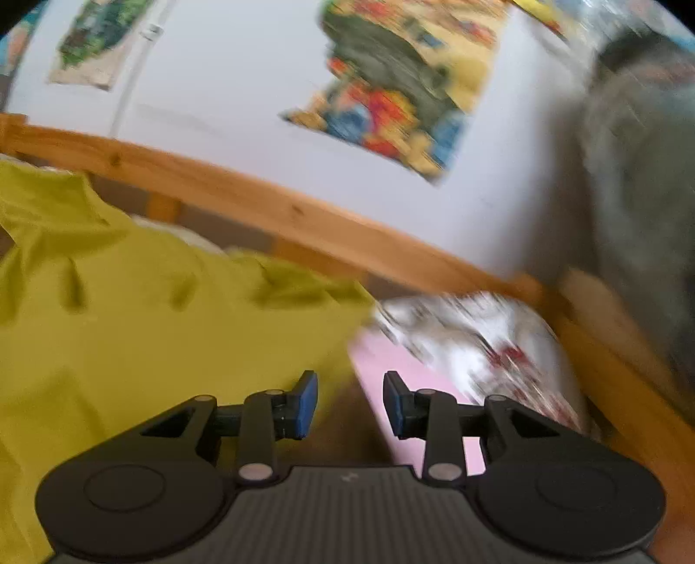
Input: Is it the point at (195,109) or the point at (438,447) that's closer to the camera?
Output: the point at (438,447)
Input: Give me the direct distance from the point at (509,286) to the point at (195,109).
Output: 505 millimeters
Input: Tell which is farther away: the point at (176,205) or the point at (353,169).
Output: the point at (353,169)
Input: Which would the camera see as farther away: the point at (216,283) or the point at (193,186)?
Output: the point at (193,186)
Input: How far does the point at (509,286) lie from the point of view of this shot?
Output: 378 millimeters
